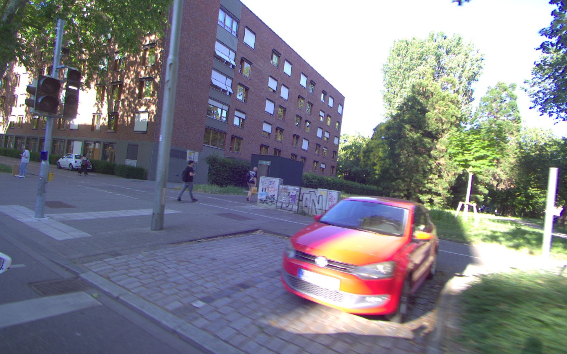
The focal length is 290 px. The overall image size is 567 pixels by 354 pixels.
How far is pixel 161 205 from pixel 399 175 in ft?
99.6

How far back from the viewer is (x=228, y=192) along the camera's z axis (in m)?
19.6

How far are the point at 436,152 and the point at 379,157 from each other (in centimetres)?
603

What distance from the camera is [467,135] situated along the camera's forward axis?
1458 cm

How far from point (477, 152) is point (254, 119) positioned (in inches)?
1105

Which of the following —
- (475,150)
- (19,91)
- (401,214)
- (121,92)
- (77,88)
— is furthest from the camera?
(19,91)

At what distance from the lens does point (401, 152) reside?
3171 cm

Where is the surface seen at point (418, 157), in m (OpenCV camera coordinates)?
(14.46, -2.88, 31.61)

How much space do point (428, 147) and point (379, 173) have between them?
5.86 m

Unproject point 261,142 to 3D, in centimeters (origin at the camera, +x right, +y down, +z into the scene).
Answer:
(-320, -558, 3936)

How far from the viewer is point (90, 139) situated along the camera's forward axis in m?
31.8

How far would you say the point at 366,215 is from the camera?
455cm

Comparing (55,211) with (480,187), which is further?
(480,187)

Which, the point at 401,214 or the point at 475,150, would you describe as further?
the point at 475,150

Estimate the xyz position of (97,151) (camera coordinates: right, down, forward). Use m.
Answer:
(-20.11, -3.44, 31.27)

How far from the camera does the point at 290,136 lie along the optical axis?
45703 millimetres

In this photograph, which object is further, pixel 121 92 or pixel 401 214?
pixel 121 92

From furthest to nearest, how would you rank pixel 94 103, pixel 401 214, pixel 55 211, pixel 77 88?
pixel 94 103 → pixel 55 211 → pixel 77 88 → pixel 401 214

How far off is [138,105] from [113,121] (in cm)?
437

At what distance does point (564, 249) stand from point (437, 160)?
71.0ft

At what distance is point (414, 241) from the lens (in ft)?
13.0

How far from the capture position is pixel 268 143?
40821 mm

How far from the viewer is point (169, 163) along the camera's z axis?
6.97 metres
